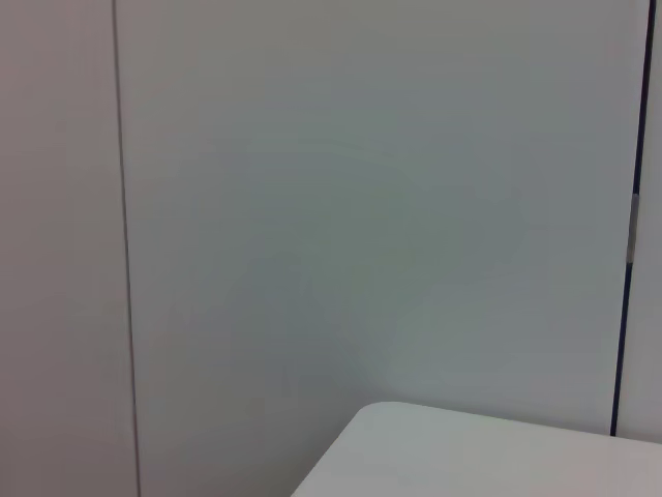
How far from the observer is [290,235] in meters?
0.521

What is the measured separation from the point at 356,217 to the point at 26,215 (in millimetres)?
329

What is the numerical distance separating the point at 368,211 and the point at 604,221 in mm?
168

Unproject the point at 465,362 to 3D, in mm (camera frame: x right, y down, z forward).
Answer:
(110, 86, 489)

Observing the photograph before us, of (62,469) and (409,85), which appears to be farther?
(62,469)

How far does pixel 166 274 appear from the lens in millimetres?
570

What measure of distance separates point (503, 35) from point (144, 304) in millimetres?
380

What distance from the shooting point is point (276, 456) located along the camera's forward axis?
0.564 metres

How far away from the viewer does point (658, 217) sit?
0.426 metres

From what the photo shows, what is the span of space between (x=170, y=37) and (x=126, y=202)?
0.488 ft

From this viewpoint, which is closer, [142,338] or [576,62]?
[576,62]

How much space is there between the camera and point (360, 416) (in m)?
0.480

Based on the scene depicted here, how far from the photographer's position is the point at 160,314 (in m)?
0.580

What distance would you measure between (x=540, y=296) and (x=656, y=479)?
0.137 meters

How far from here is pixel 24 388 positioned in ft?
2.129

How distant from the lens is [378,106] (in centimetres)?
47.7

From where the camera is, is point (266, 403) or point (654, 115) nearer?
point (654, 115)

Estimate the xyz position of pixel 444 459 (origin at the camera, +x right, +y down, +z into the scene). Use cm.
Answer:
(7.8, 13.6, 41.4)

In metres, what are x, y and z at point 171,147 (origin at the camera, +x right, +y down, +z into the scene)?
(-0.132, -0.089, 0.545)

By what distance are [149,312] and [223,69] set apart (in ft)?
0.752

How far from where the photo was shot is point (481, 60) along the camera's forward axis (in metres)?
0.446
